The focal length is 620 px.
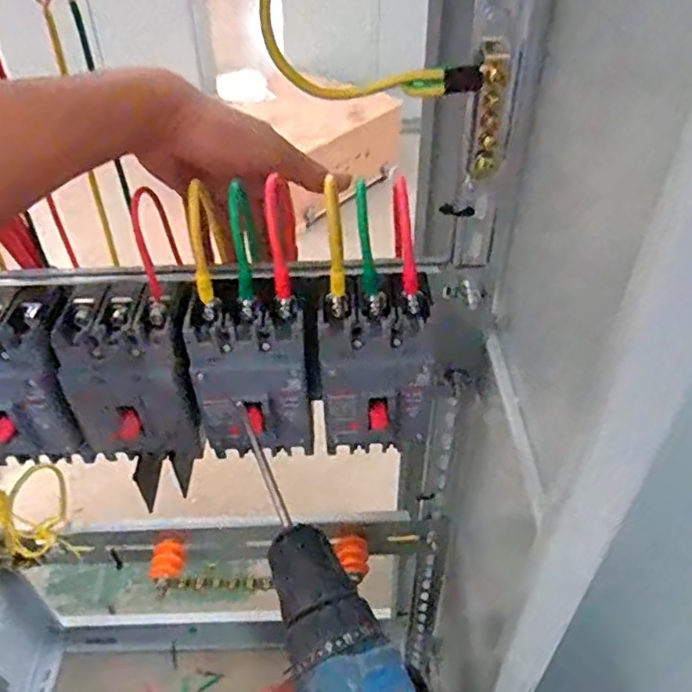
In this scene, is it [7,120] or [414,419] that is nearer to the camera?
[7,120]

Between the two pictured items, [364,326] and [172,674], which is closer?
[364,326]

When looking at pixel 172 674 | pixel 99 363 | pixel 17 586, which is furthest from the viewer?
pixel 172 674

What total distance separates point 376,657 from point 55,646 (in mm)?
1051

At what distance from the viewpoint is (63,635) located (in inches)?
43.68

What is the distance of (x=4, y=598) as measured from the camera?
997 mm

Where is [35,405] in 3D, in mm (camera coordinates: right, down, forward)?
(-206, 39, 409)

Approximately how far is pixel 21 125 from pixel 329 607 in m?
0.274

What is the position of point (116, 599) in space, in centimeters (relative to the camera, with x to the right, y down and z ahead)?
(-44.2, 48.8, 118.4)

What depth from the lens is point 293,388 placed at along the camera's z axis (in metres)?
0.407

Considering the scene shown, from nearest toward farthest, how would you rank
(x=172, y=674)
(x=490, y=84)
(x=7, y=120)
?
(x=7, y=120) → (x=490, y=84) → (x=172, y=674)

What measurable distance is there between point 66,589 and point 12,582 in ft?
0.819

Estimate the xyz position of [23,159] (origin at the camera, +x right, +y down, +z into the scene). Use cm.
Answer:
(-15.4, -8.9, 29.4)

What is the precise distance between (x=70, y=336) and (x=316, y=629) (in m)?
0.239

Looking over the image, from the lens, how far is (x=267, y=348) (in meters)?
0.396

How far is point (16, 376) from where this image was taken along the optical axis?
0.398 metres

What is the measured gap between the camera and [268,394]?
406mm

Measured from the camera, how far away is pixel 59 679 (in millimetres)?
1098

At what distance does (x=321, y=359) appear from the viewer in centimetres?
39.6

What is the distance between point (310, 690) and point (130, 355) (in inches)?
8.84

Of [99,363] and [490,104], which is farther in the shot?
[99,363]

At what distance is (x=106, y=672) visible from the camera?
1122mm

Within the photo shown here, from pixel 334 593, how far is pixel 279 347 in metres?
0.155
